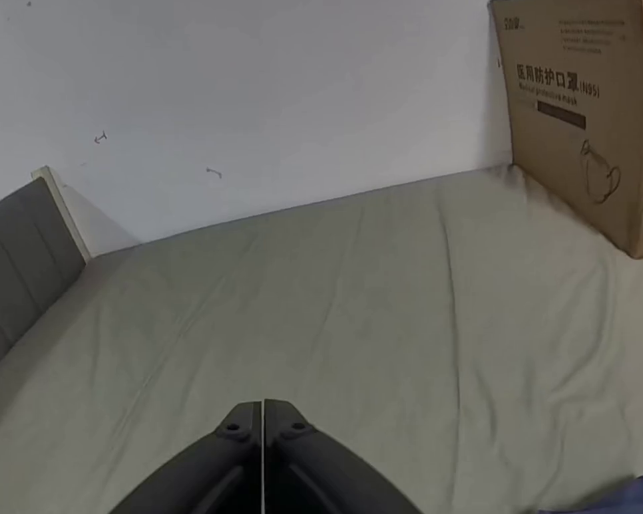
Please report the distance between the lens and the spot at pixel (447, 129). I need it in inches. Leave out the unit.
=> 41.4
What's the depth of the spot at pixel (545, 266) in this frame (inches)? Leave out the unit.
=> 24.9
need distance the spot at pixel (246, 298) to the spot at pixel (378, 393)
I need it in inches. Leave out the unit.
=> 14.5
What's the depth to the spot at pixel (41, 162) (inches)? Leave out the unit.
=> 41.6
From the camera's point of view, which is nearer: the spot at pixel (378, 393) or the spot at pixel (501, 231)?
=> spot at pixel (378, 393)
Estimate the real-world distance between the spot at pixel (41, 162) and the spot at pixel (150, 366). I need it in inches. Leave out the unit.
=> 38.1
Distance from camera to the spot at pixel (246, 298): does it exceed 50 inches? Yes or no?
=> No.
